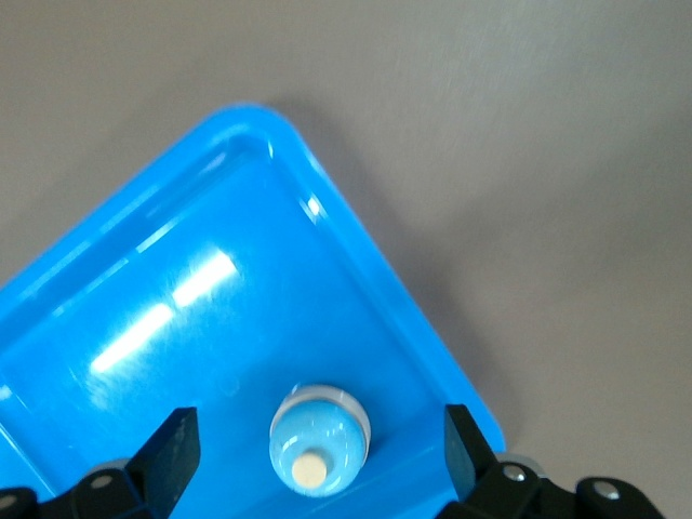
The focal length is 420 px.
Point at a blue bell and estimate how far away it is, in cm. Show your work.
Position in the image: (319, 443)
Edges: (320, 385), (320, 497)
Size in pixels = 497 − 385 = 112 px
True size ≈ 6.4 cm
Depth = focal length × true size / size in pixels = 420 × 6.4 / 112 = 24.0 cm
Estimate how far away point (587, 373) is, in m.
0.253
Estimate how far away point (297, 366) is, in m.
0.272
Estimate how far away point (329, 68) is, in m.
0.240
